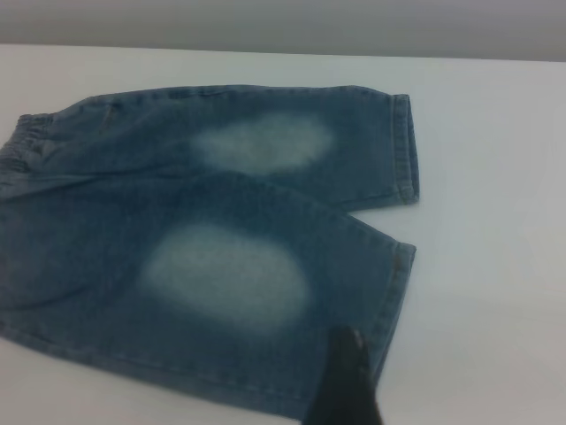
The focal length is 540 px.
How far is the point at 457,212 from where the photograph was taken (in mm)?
540

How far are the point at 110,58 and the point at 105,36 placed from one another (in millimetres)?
103

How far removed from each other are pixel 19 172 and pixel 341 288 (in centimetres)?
41.0

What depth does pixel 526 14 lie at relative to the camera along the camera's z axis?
0.690m

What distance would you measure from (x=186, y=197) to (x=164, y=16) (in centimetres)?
37.2

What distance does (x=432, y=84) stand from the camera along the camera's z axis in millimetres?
667

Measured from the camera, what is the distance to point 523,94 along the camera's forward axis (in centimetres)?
63.9

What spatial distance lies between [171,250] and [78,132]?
242 millimetres

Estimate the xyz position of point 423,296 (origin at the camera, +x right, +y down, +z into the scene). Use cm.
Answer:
(13.0, 7.1, 48.5)

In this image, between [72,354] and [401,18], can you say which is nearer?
[72,354]

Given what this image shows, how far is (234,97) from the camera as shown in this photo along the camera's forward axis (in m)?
0.688

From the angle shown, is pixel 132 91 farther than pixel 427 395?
Yes

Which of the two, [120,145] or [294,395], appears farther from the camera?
[120,145]

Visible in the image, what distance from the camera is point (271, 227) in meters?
0.547

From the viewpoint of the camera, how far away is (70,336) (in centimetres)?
49.5

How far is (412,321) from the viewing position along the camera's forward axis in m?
0.470

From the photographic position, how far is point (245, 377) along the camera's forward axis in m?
0.451

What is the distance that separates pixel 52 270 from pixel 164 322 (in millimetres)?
140

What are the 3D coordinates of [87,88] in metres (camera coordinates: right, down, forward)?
(-0.263, -0.177, 0.747)

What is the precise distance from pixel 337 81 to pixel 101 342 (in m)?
0.423

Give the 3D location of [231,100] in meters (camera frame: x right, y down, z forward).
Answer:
(-0.060, -0.149, 0.685)
